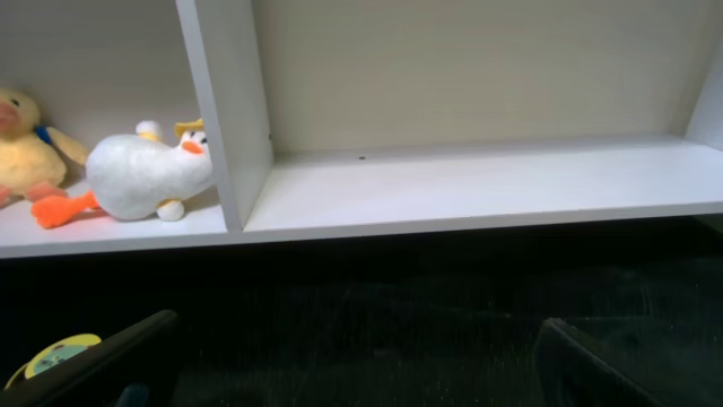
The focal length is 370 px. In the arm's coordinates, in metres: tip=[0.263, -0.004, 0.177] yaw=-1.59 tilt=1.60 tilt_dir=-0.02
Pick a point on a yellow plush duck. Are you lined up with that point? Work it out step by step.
Yellow plush duck: pixel (34, 169)
Going straight down, the gripper lands: below the image
Error right in the image ≈ -0.347 m
Error up in the image ≈ 0.274 m
Image right, in the arm's axes = (cos(yaw), sin(yaw)) = (cos(-1.59), sin(-1.59)) = (-0.019, -1.000)
Image up, in the arm's axes = (-sin(yaw), cos(yaw)) = (1.000, -0.019)
Move = error right · image right + error up · image up = -0.347 · (-0.019, -1.000) + 0.274 · (1.000, -0.019) = (0.281, 0.342) m
Target = tip + move = (0.263, -0.004) + (0.281, 0.342) = (0.544, 0.338) m
Length of the move = √(0.281² + 0.342²) = 0.443 m
Lined up (within 0.02 m)? 0.443 ≥ 0.02, so no
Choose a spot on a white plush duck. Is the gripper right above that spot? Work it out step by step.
White plush duck: pixel (147, 175)
Going straight down, the gripper lands: below the image
Error right in the image ≈ -0.190 m
Error up in the image ≈ 0.214 m
Image right, in the arm's axes = (cos(yaw), sin(yaw)) = (cos(-1.59), sin(-1.59)) = (-0.019, -1.000)
Image up, in the arm's axes = (-sin(yaw), cos(yaw)) = (1.000, -0.019)
Move = error right · image right + error up · image up = -0.190 · (-0.019, -1.000) + 0.214 · (1.000, -0.019) = (0.218, 0.186) m
Target = tip + move = (0.263, -0.004) + (0.218, 0.186) = (0.481, 0.182) m
Length of the move = √(0.218² + 0.186²) = 0.287 m
Lined up (within 0.02 m)? 0.287 ≥ 0.02, so no
